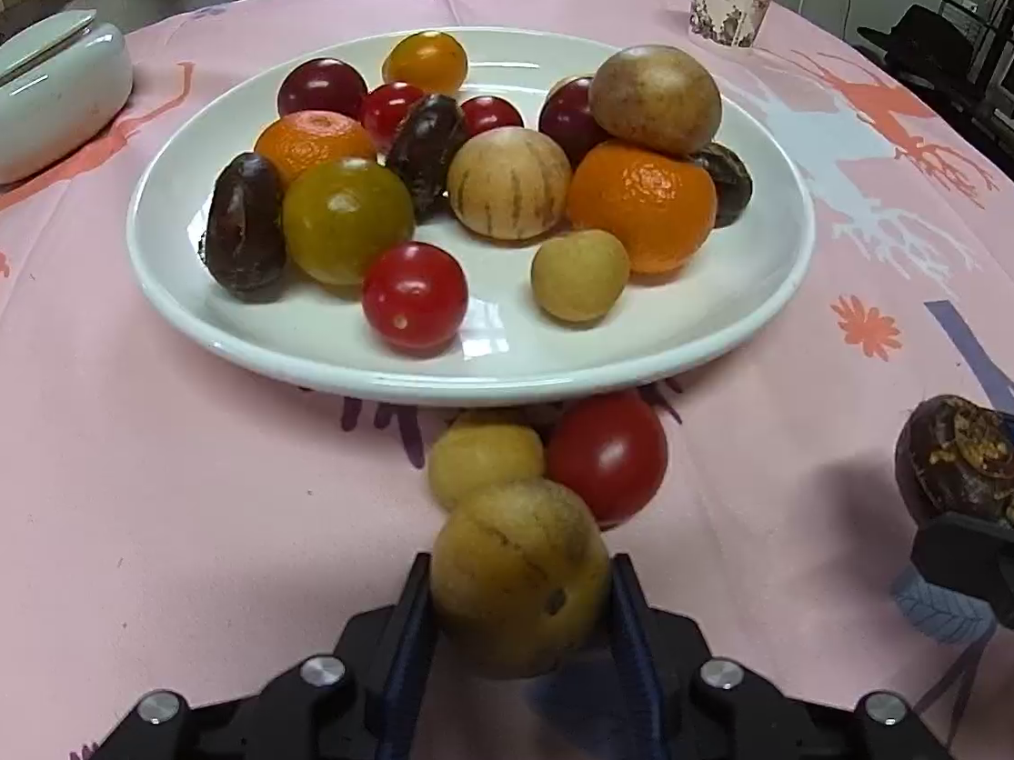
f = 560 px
The white plate at 748,321 stays where it is. Does the dark purple fruit at 962,466 need to move up or down in the image to get there?
up

is the tan round fruit at 521,575 too wide for a gripper opening of 69 mm? (yes/no)
no

To put the dark purple fruit at 962,466 where the red tomato at 612,453 is, should it go right or left in the photo?
left

quick one: does the tan round fruit at 521,575 move right or left to get to the dark purple fruit at 962,466?
right

To head to the red tomato at 612,453, should the white plate at 748,321 move down or up in the image?
down

Where the white plate at 748,321 is the reference, is the dark purple fruit at 962,466 right or left of it in the photo?
right

